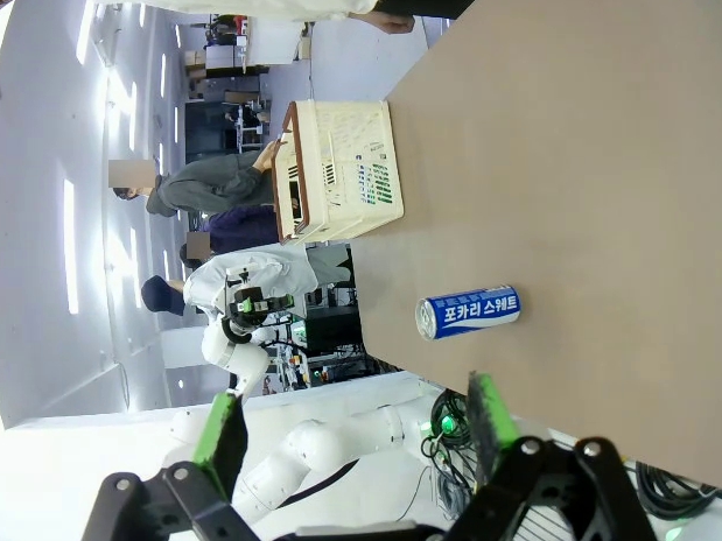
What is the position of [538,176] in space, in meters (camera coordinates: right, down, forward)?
(0.208, -0.111, 0.460)

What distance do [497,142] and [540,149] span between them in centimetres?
8.5

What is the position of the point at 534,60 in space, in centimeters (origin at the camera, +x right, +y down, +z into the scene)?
(20.3, -24.7, 42.4)

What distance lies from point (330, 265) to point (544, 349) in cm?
167.9

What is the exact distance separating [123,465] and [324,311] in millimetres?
1951

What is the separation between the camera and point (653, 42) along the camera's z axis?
0.269 meters

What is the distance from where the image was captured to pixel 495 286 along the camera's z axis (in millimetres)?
575

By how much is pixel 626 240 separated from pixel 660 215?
0.158 feet

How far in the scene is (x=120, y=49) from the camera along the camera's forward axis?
3834 millimetres

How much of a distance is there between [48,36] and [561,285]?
362.2 centimetres

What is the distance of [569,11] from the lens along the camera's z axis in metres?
0.353

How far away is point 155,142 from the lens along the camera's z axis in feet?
15.985

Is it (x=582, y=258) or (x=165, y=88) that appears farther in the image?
(x=165, y=88)

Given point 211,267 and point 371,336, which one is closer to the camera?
point 371,336

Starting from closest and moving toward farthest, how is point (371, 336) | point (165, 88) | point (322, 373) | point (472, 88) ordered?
1. point (472, 88)
2. point (371, 336)
3. point (322, 373)
4. point (165, 88)

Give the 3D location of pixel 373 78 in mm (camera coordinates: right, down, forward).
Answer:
(93, -1389, 2853)

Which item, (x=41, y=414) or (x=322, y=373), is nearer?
(x=41, y=414)

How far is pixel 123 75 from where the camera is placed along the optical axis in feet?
12.991

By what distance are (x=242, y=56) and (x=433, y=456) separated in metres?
5.858

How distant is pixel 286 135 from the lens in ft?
3.226

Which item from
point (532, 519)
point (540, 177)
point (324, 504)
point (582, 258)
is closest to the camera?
point (582, 258)

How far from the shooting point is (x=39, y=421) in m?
1.697

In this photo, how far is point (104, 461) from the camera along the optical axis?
62.11 inches
